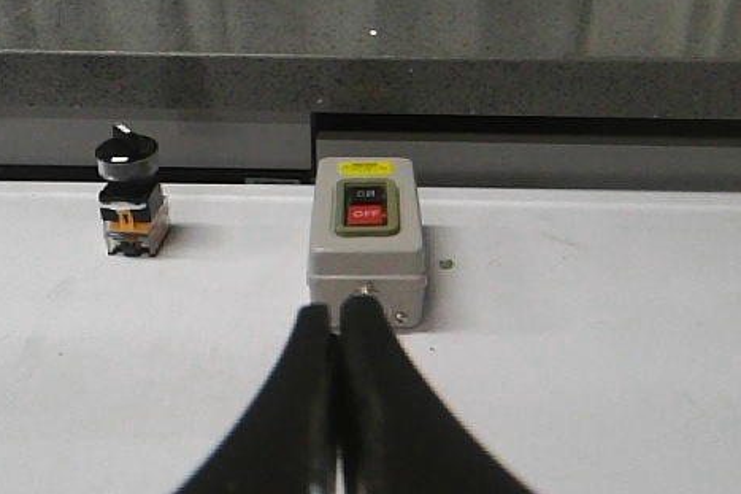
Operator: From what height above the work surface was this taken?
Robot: About 26.0 cm
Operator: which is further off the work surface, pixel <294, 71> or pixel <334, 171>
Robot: Pixel <294, 71>
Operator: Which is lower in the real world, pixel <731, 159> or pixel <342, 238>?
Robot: Pixel <731, 159>
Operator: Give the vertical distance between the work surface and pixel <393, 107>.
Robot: About 6.2 cm
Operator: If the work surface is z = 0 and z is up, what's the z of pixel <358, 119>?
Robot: About 4.6 cm
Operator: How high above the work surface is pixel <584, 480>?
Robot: About 0.0 cm
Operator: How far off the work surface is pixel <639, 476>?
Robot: About 0.0 cm
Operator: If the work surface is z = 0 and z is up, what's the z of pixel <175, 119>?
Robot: About 4.7 cm
